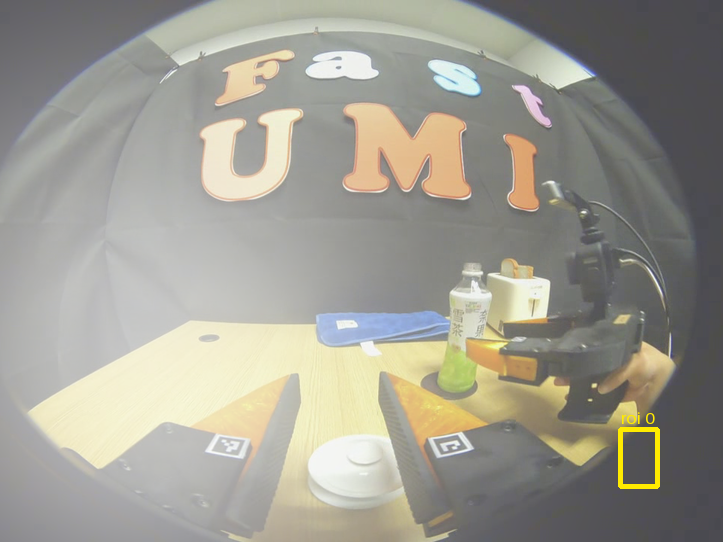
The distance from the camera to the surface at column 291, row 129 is five hundred sixty-four millimetres.
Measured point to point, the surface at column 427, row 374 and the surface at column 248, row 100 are nine hundred ninety millimetres apart.
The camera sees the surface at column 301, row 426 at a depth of two hundred fifty-one millimetres.
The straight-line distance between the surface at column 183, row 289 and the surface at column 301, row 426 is six hundred thirty-two millimetres.
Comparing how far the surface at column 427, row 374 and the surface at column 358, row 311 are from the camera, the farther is the surface at column 358, row 311.
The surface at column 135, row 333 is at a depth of five hundred twenty-two millimetres.
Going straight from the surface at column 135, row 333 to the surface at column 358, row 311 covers seven hundred seventy-six millimetres.
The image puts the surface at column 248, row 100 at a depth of five hundred thirty-two millimetres.
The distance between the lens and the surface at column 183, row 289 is six hundred thirteen millimetres.
